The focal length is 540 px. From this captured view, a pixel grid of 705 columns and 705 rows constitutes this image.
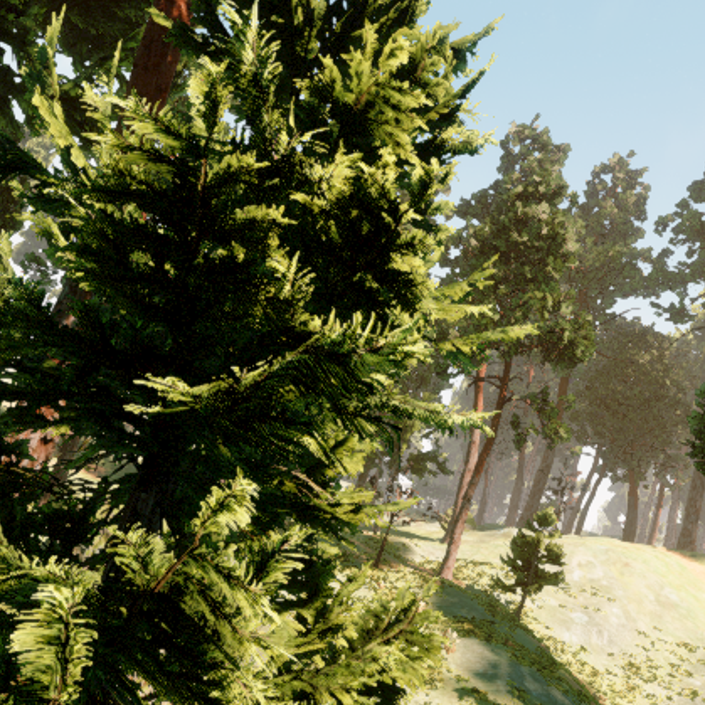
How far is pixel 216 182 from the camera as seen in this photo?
122 inches

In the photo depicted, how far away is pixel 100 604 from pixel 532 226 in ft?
110

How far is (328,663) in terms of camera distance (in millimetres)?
7429

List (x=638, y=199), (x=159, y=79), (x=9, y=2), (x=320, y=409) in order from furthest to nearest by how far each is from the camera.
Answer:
(x=638, y=199) → (x=9, y=2) → (x=159, y=79) → (x=320, y=409)

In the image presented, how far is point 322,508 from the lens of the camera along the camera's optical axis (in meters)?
6.58

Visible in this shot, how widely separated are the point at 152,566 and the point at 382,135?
11.5ft

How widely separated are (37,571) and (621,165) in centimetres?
7321

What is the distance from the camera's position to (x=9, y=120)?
24821 millimetres

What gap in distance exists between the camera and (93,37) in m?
27.1

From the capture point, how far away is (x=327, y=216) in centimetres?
360

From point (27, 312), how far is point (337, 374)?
2022mm

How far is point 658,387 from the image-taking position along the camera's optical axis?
190 ft

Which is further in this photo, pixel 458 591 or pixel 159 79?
pixel 458 591

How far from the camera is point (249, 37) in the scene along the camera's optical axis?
330 cm

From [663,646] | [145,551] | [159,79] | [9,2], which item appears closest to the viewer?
[145,551]

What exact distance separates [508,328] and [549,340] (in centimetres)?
2780

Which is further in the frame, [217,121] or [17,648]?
[217,121]

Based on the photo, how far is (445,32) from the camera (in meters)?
7.66

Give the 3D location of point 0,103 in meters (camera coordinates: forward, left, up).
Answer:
(21.26, 14.20, 9.92)

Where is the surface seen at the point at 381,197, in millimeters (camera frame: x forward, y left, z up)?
(3501, -146, 930)

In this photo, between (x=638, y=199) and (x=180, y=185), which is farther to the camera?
(x=638, y=199)

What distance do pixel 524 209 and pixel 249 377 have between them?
32.7 m

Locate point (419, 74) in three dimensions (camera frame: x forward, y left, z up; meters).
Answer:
(5.93, -0.62, 2.75)
